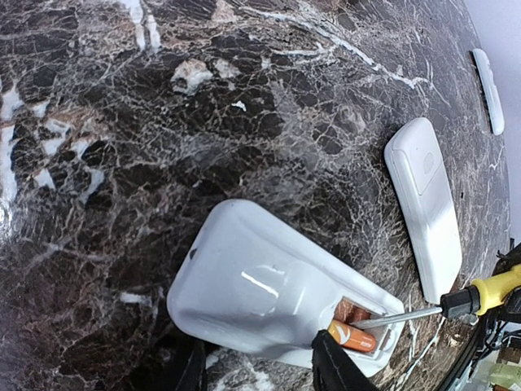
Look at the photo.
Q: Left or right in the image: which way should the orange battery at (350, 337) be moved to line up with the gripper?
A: left
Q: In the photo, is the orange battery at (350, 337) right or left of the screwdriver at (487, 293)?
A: left
